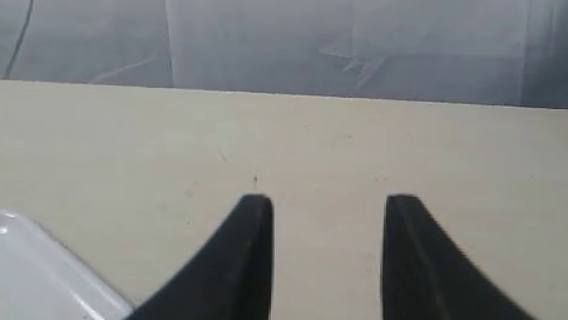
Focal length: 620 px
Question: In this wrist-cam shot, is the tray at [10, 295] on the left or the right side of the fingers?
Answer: left

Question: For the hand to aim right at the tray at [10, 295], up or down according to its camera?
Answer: down

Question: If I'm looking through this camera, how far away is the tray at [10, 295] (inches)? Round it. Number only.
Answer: 16

